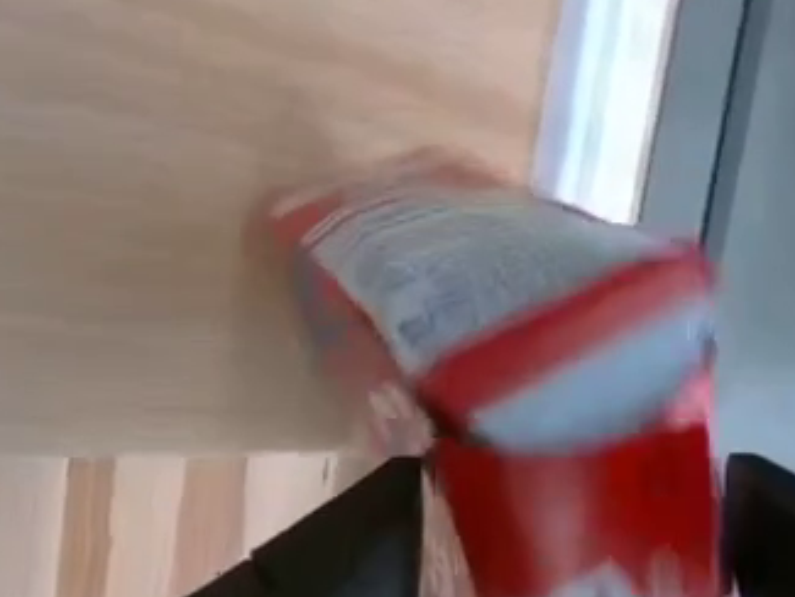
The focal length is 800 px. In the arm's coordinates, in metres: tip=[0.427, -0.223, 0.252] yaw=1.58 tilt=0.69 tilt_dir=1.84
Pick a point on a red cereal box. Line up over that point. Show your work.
Red cereal box: pixel (544, 448)
Going straight down, the gripper lands at: (586, 484)
Gap right in the image ≈ -0.013 m
Gap up in the image ≈ 0.009 m
Image right, in the arm's axes = (cos(yaw), sin(yaw)) = (cos(1.58), sin(1.58)) = (-0.009, 1.000)
Image up, in the arm's axes = (-sin(yaw), cos(yaw)) = (-1.000, -0.009)
Move = gap right * image right + gap up * image up = -0.013 * (-0.009, 1.000) + 0.009 * (-1.000, -0.009) = (-0.009, -0.013) m
New position = tip + move = (0.427, -0.223) + (-0.009, -0.013) = (0.418, -0.236) m
Length of the move = sqrt((-0.009)^2 + (-0.013)^2) = 0.016 m
Lined up before moving (within 0.02 m)? 0.016 < 0.02, so yes
